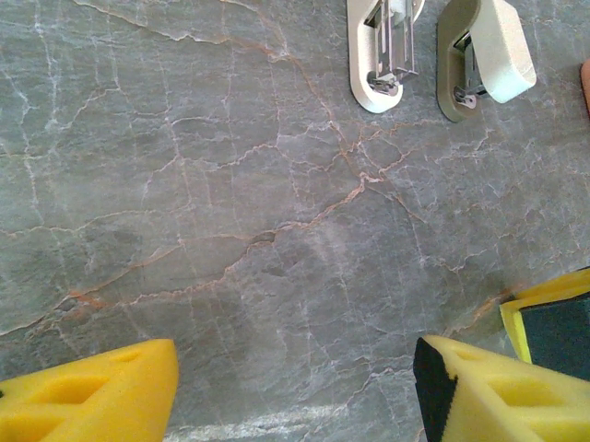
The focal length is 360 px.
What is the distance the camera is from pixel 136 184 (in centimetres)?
12.5

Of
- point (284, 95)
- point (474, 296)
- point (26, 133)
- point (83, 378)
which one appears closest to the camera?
point (83, 378)

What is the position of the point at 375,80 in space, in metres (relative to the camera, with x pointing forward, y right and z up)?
(0.168, 0.040, 0.066)

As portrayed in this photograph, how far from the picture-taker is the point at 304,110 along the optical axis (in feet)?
0.53

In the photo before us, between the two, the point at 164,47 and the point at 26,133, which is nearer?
the point at 26,133

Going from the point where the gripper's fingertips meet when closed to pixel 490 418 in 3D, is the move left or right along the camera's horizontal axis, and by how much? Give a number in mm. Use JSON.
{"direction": "right", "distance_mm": 31}

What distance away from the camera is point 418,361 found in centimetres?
9.1

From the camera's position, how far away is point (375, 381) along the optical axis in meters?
0.16

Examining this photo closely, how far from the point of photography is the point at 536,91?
25.3 centimetres

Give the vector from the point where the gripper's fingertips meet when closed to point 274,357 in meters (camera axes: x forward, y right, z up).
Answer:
(0.048, -0.008, -0.019)

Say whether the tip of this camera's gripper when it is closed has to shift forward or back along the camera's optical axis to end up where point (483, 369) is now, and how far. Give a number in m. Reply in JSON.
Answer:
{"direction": "back", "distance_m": 0.023}

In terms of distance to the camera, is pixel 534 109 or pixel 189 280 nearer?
pixel 189 280

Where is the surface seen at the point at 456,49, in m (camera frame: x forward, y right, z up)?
(0.199, 0.092, 0.096)

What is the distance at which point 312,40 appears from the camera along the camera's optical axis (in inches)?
6.54

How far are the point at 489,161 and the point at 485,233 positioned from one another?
0.04m

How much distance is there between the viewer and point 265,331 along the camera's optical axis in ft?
0.46

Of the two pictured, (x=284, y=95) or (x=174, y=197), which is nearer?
(x=174, y=197)

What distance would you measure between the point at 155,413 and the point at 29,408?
2.8cm

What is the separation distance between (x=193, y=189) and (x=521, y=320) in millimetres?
168

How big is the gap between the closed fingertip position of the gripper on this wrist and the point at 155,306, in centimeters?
5.6

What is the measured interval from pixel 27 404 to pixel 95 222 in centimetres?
6.6

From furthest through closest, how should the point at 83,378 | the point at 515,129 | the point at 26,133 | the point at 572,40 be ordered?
the point at 572,40 > the point at 515,129 > the point at 26,133 > the point at 83,378

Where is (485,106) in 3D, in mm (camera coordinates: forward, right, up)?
(224, 121, 72)

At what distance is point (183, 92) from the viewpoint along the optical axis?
13.5cm

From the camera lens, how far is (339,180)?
0.17m

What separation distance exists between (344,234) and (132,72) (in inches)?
4.16

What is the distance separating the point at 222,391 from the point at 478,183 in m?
0.18
